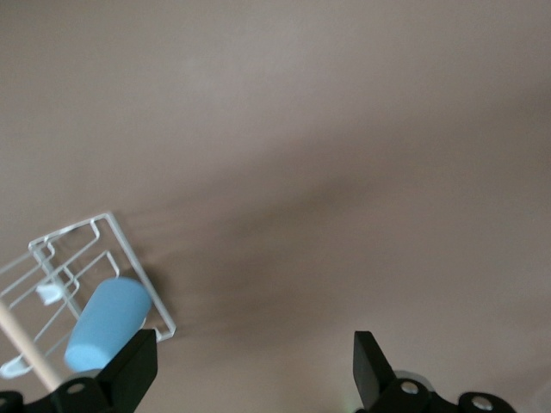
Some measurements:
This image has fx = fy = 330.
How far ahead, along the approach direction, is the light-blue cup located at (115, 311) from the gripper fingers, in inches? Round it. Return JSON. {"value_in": 11}
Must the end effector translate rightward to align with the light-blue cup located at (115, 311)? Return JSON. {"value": false}
